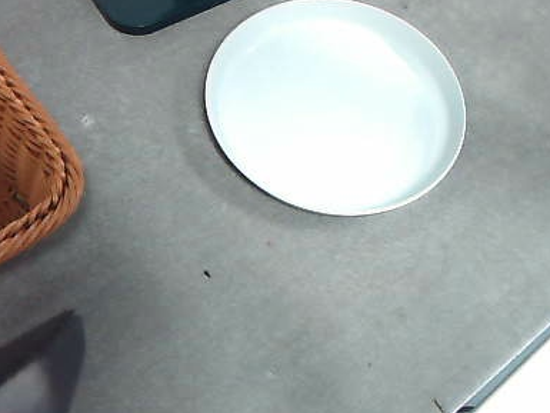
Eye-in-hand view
Looking through the camera, the spot at (6, 152) is about 39.8 centimeters away.
The distance between the lens and the spot at (310, 26) is 49.4 centimeters.
The estimated depth of the spot at (217, 303) from the camera is 40.0 centimeters.
From where the picture was taken, the counter at (289, 326) is about 39.7 centimeters away.
The distance from the camera to the spot at (360, 263) is 41.8 centimeters.
The distance separating the spot at (360, 263) and the spot at (310, 26) is roughly 19.4 centimeters.
From where the picture was taken, the spot at (286, 319) is about 39.8 centimeters away.
